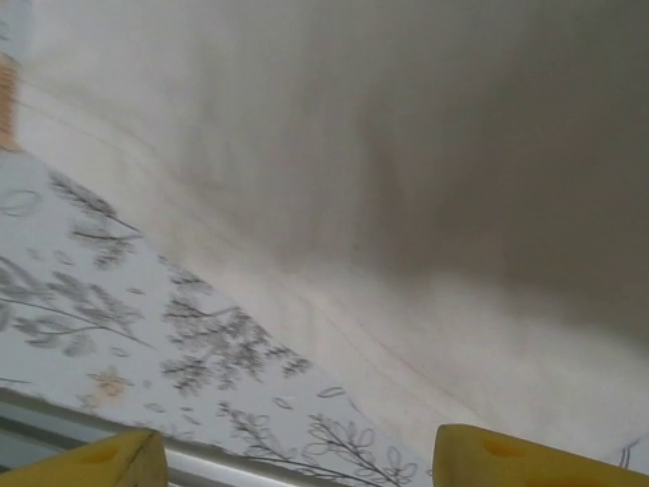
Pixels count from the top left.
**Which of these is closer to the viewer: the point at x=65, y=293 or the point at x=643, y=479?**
the point at x=643, y=479

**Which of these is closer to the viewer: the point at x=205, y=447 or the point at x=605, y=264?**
the point at x=605, y=264

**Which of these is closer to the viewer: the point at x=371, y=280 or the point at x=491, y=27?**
the point at x=491, y=27

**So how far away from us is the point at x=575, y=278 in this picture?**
11.8 centimetres

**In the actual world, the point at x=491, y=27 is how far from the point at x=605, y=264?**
5.6 centimetres

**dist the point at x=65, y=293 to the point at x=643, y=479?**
16.7 centimetres

